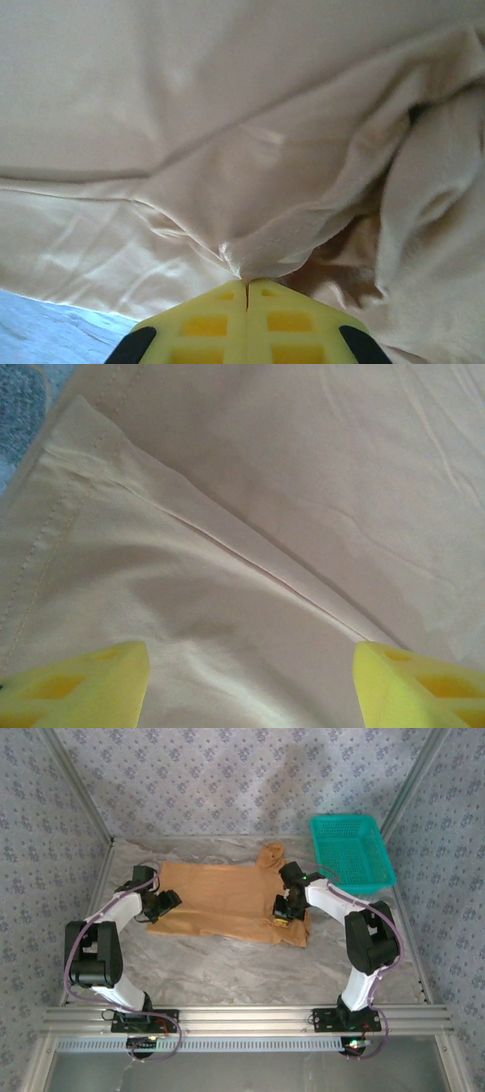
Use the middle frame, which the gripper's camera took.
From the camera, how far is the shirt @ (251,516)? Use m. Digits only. 0.139
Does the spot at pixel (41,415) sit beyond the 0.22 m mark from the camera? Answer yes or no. No
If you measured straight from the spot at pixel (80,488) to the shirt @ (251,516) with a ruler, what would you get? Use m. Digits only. 0.071
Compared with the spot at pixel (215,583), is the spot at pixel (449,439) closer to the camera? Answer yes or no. No
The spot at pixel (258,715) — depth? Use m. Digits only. 0.164
